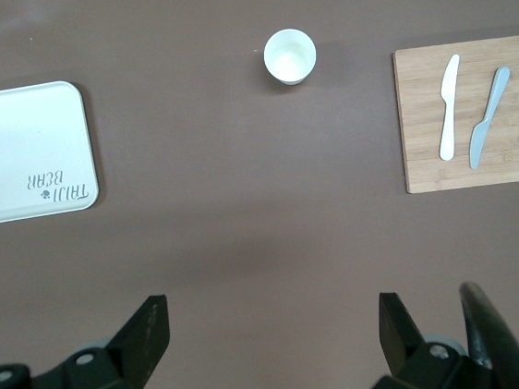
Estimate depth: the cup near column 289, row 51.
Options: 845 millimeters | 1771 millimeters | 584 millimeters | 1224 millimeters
584 millimeters
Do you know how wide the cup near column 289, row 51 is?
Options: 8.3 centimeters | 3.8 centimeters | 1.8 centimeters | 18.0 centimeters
8.3 centimeters
